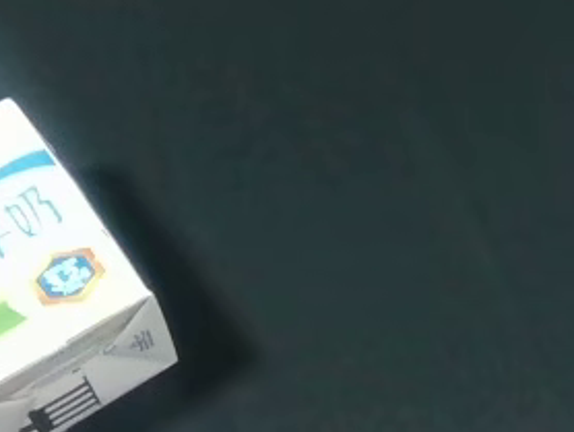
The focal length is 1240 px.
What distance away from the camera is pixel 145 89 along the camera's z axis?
1.689ft

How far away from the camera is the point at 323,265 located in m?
0.441

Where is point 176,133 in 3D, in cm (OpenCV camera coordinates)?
(-4.3, -3.3, 49.6)

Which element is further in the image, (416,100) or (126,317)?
(416,100)

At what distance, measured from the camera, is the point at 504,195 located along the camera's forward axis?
44.5 centimetres

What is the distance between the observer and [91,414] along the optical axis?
422mm

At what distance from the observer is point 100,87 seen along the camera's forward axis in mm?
521

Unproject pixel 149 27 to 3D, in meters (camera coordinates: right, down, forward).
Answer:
(-0.058, -0.080, 0.539)

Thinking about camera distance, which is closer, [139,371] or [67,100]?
[139,371]

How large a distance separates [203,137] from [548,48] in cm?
14.1

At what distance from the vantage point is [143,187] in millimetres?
481

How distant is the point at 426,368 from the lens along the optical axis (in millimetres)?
407

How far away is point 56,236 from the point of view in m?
0.412

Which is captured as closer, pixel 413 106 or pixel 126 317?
pixel 126 317

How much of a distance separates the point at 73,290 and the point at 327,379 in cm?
8.6

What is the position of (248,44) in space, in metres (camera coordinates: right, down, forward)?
(-0.016, -0.072, 0.521)

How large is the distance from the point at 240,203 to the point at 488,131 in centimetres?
9.7

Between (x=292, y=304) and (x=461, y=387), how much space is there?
69mm

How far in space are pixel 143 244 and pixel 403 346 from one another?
0.355ft

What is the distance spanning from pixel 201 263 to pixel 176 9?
0.140 meters

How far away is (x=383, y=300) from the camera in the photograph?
0.427 metres
